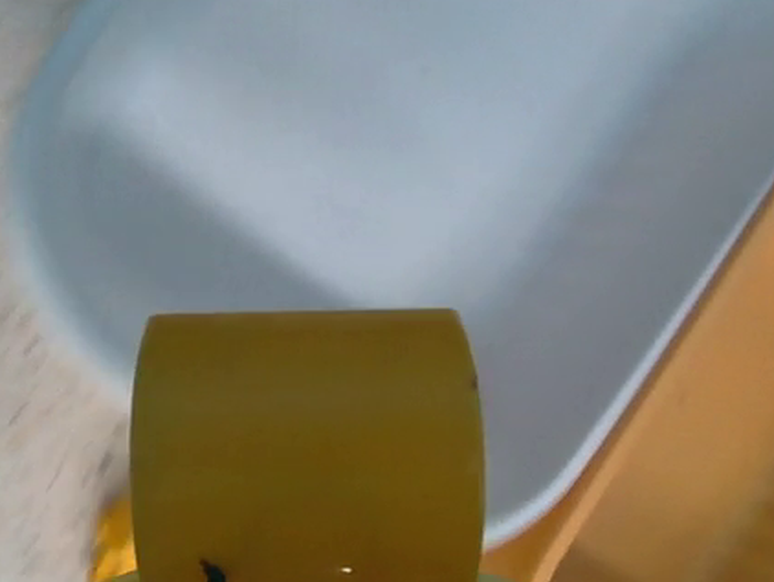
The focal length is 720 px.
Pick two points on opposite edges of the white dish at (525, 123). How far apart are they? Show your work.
Real size ≈ 19.6 cm
Opposite edges: (17, 228), (741, 228)
Apparent size = 741 - 17 = 724 px
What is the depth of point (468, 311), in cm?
24.2
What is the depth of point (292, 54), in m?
0.21
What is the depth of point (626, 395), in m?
0.19
